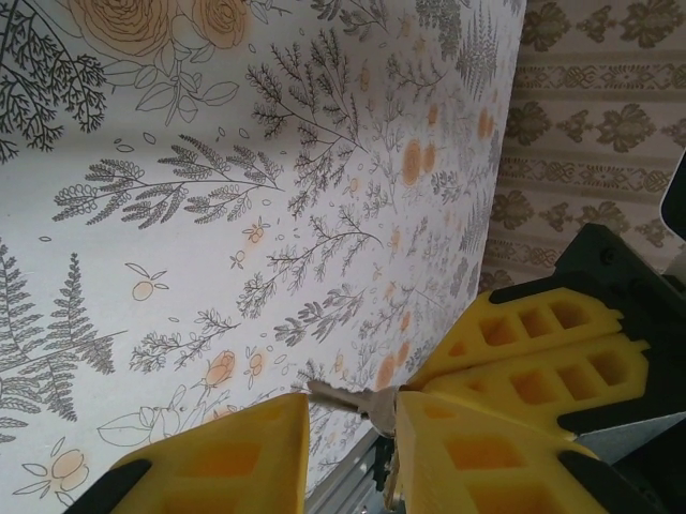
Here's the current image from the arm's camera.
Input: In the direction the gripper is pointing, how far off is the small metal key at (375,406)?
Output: 1.1 inches
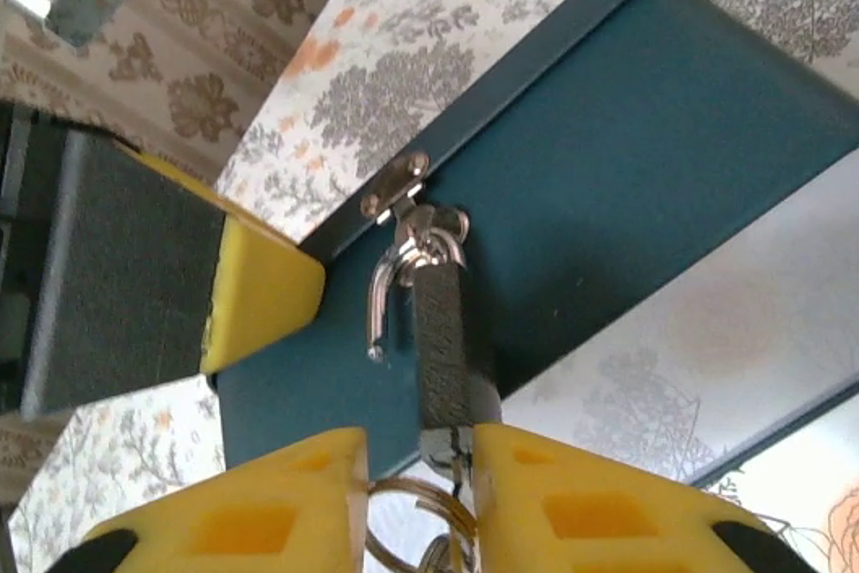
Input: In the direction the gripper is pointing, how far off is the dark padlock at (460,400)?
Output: 0.6 inches
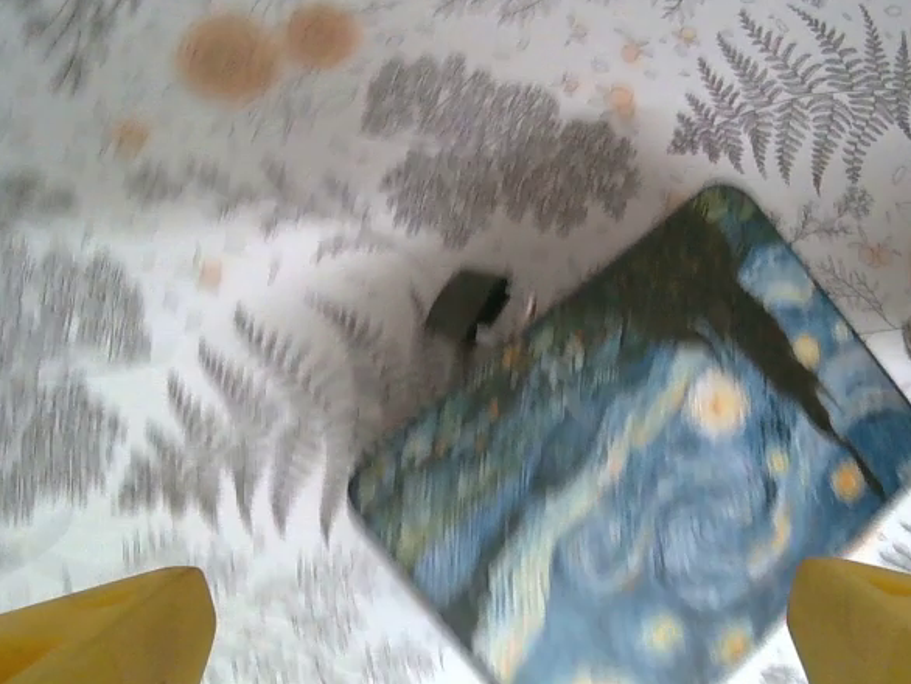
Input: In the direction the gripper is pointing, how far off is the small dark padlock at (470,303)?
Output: 6.5 inches
